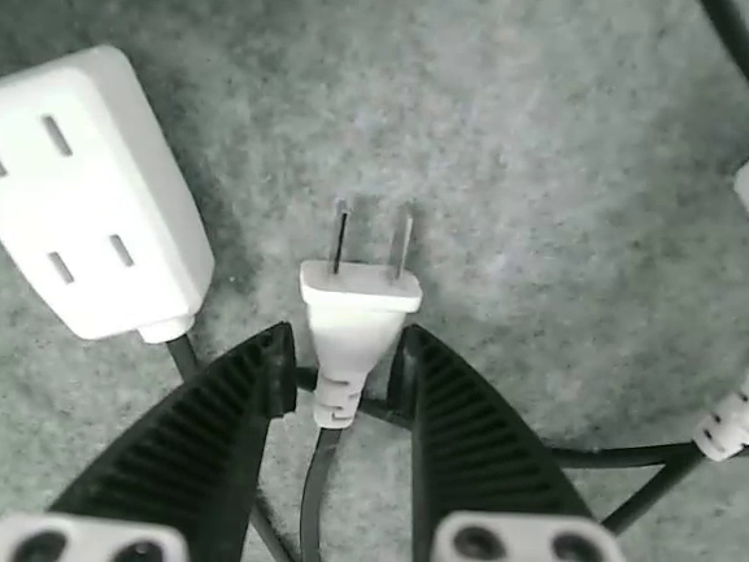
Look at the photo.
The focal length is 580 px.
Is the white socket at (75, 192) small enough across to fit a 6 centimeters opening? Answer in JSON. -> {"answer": true}
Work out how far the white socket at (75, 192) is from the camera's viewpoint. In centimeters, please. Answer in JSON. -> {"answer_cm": 9.8}
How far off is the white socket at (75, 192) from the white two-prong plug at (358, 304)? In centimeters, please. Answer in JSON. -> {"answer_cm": 5.5}
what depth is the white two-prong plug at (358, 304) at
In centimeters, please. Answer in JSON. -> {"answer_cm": 11.6}
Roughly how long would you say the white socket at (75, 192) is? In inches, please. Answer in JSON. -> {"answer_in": 1.9}
